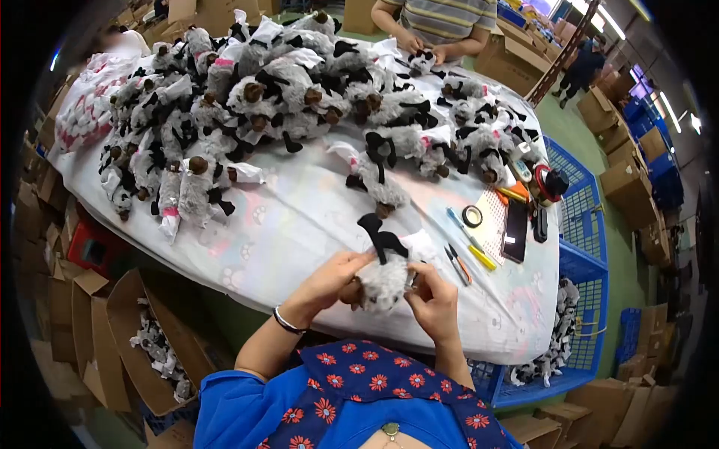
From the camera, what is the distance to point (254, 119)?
404 mm

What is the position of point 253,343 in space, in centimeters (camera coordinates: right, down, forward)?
(-17.9, 18.3, 31.1)

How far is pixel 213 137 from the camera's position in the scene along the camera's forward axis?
39.5 cm

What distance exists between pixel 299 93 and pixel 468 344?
0.631 meters

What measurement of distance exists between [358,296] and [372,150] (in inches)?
11.43

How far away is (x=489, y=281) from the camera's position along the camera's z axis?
0.469 meters

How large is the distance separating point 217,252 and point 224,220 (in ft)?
0.235

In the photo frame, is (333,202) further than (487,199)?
No

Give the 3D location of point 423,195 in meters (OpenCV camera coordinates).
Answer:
(0.140, -0.085, 0.525)

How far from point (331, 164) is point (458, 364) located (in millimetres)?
479

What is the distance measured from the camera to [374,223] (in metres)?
0.315

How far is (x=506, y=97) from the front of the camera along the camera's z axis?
69.1cm

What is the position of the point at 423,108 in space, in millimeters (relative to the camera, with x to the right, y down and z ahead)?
(139, -287, 469)

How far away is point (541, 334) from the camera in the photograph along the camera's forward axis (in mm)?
437

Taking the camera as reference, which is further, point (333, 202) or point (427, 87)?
point (427, 87)

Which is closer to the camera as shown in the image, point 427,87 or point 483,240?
point 483,240

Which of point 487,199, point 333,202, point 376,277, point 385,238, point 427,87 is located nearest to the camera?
point 376,277

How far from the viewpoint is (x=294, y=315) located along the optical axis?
29.9 centimetres

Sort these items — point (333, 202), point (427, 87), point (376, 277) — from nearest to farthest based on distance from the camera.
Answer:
point (376, 277)
point (333, 202)
point (427, 87)

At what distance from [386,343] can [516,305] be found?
0.338 m

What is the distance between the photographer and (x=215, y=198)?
0.444 m

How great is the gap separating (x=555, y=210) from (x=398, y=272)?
0.672m

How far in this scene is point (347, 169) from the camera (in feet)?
1.674
